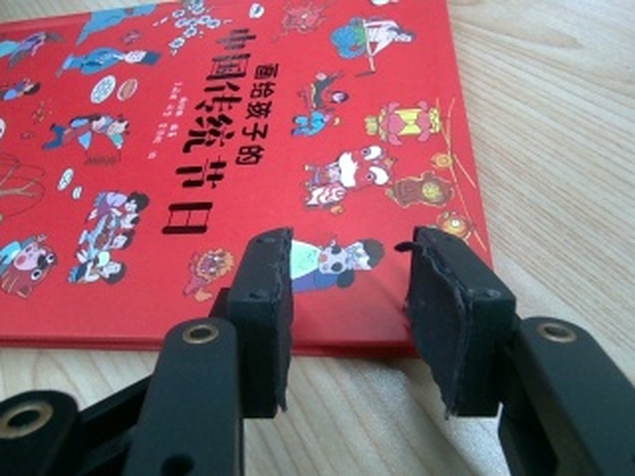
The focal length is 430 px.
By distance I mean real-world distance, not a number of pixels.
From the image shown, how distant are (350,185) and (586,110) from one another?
92mm

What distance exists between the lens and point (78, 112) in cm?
17.8

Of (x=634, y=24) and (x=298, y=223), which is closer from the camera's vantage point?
(x=298, y=223)

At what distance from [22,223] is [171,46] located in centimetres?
10.0

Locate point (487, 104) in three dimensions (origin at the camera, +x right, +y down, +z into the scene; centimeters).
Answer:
(6.4, -5.0, 16.1)

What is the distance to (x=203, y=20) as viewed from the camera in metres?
0.201

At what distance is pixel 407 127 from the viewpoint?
14.5 centimetres

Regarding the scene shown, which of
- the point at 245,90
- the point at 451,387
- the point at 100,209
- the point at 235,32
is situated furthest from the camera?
the point at 235,32

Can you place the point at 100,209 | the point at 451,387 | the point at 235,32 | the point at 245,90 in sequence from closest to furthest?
the point at 451,387 < the point at 100,209 < the point at 245,90 < the point at 235,32

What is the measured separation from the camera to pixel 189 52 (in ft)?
0.620

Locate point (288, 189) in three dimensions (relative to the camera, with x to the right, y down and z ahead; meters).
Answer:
(-0.009, -0.016, 0.139)

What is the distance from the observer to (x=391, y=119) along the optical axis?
14.8 cm

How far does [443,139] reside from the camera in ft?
0.459

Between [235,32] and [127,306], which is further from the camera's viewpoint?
[235,32]

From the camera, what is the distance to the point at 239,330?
7.1 centimetres

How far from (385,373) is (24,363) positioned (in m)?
0.110

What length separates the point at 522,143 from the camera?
0.488 ft

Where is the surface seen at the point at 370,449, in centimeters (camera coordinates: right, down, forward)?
(1.3, 5.2, 10.6)

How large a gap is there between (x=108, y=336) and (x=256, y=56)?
124 mm

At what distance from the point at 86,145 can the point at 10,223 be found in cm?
3.9

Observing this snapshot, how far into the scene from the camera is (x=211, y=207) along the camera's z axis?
5.50 inches

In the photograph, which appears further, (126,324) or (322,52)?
(322,52)

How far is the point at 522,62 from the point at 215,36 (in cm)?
13.1
